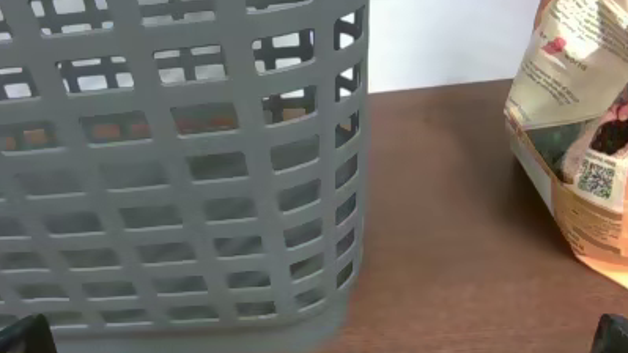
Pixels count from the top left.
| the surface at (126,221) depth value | 23.5 cm. |
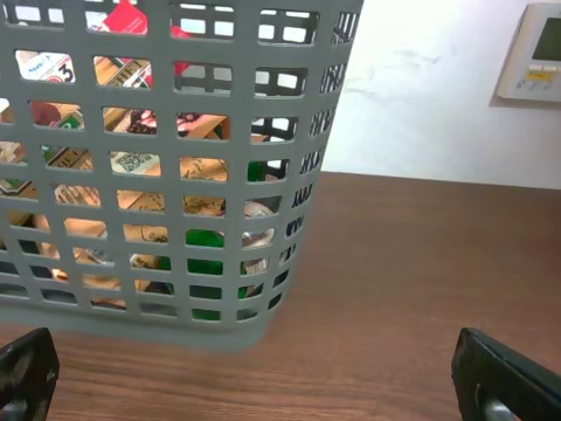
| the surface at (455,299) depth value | 38.1 cm. |
